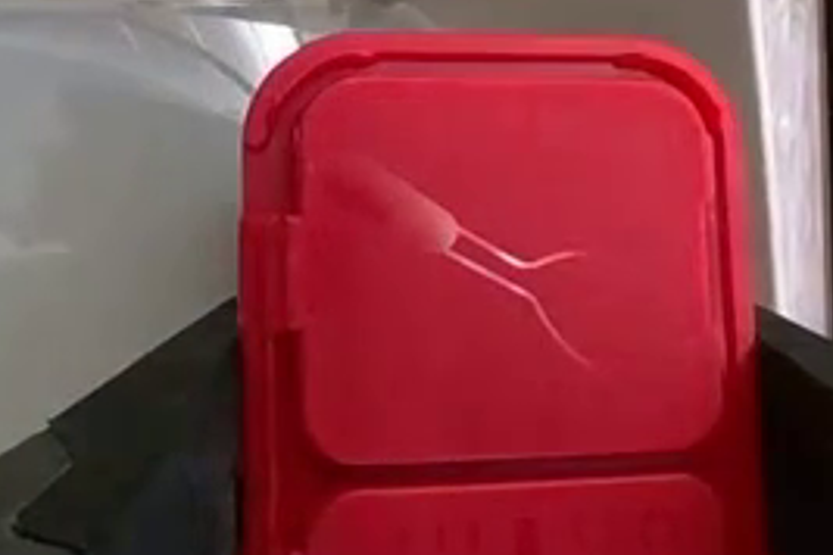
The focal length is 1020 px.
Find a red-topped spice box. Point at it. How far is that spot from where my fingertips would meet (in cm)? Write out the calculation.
Where the fingertips would meet: at (491, 342), depth ≈ 10.9 cm
Red-topped spice box: at (503, 381), depth ≈ 8.7 cm
Forward = object depth − fingertip depth = 8.7 − 10.9 = -2.2 cm
Right of the fingertips ≈ -0.1 cm
Down from the fingertips ≈ 0.0 cm
Distance = √(forward² + right² + down²) = √((-2.2)² + (-0.1)² + 0.0²) = 2.2 cm
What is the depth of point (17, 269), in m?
0.174
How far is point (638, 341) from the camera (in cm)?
8.9
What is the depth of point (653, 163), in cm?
9.1
